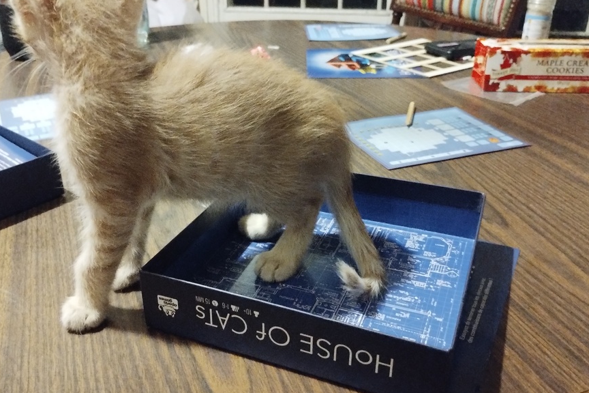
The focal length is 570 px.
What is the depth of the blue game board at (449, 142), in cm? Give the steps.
Edges: (348, 123), (528, 145)
True size ≈ 20.1 cm
Size in the image = √((528 − 348)² + (145 − 123)²) = 181 px
Distance from the camera = focal length × true size / size in the image = 570 × 20.1 / 181 = 63.3 cm
